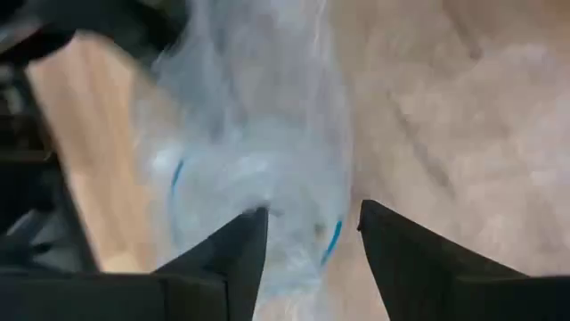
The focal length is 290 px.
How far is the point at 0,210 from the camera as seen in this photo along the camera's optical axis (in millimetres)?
273

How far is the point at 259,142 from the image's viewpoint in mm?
246

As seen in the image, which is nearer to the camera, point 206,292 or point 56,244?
point 206,292

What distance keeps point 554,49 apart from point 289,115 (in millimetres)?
208

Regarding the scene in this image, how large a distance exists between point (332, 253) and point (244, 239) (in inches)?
7.02

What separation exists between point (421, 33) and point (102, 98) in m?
0.29

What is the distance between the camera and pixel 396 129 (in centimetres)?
23.2

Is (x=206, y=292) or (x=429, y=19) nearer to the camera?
(x=206, y=292)

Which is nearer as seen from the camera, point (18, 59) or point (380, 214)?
point (380, 214)

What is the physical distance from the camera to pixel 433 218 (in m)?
0.23

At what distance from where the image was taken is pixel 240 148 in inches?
9.77

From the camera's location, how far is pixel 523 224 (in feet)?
0.71

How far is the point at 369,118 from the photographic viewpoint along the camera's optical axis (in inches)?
9.25

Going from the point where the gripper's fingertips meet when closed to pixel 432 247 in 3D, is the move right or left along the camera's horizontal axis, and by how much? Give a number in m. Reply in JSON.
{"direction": "right", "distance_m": 0.024}

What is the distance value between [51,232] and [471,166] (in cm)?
37.4

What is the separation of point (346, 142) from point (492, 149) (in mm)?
111

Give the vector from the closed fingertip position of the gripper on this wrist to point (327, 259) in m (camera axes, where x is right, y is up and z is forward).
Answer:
(0.023, -0.060, 0.126)

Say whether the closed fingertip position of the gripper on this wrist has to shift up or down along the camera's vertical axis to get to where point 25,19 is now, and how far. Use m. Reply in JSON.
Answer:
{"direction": "up", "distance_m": 0.086}

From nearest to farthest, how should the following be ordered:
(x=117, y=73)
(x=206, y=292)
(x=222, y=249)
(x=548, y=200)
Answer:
(x=206, y=292)
(x=222, y=249)
(x=548, y=200)
(x=117, y=73)

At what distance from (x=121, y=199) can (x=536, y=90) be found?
0.35 m

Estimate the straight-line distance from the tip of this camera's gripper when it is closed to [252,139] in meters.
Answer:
0.15

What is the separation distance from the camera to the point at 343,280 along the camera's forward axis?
0.763 ft

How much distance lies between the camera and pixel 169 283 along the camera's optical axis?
3.4 centimetres

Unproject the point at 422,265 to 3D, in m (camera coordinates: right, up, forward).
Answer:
(0.032, -0.024, 0.066)

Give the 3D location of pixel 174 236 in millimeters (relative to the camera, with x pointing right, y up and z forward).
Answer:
(-98, -65, 253)

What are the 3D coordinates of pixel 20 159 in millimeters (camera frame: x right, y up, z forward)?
(-221, 2, 239)

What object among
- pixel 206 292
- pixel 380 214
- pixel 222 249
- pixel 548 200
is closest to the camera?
pixel 206 292
